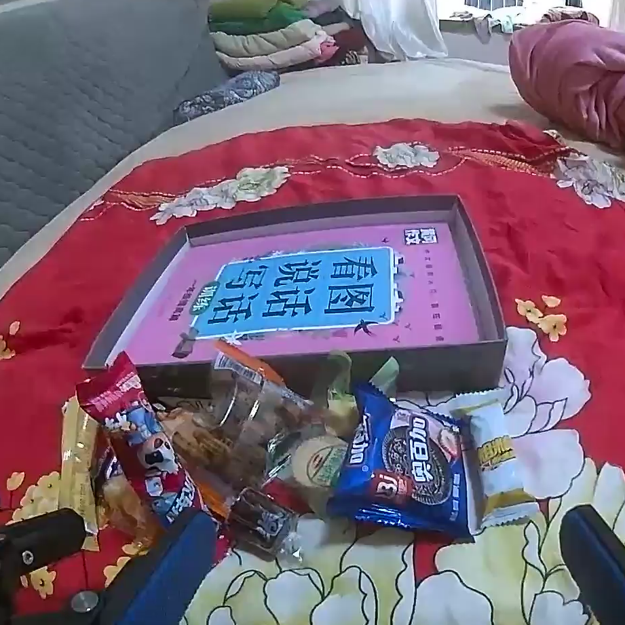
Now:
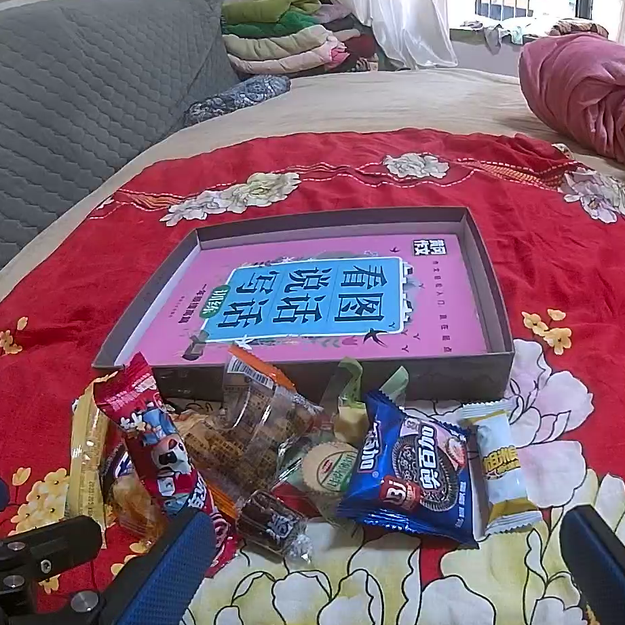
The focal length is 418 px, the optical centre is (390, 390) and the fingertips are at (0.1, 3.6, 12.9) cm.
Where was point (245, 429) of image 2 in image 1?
[233, 426]
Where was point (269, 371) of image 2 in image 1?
[257, 366]
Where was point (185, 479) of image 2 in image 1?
[172, 478]
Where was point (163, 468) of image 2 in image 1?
[150, 468]
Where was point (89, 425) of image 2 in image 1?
[79, 427]
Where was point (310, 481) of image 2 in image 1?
[300, 477]
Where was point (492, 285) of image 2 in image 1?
[484, 272]
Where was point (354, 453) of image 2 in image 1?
[344, 447]
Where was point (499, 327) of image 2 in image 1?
[492, 315]
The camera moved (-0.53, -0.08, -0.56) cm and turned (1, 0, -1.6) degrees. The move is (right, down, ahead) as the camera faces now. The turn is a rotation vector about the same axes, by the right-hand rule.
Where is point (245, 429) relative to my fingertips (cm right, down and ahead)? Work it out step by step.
In image 1: (233, 426)
Lens distortion: too large to triangulate
Estimated depth ≈ 21.4 cm
Right of the camera ≈ -7.7 cm
Down from the camera ≈ 2.1 cm
Offset = (right, down, depth) − fingertips = (-7.7, 2.1, 21.4) − (0.1, 3.6, 12.9) = (-7.8, -1.5, 8.5) cm
Would the fingertips close on that exact spot? no
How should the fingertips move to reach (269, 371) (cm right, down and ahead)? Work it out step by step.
In image 1: (257, 366)
Lens distortion: too large to triangulate
Estimated depth ≈ 24.3 cm
Right of the camera ≈ -7.3 cm
Down from the camera ≈ -1.1 cm
Offset = (right, down, depth) − fingertips = (-7.3, -1.1, 24.3) − (0.1, 3.6, 12.9) = (-7.4, -4.7, 11.4) cm
Would the fingertips close on that exact spot? no
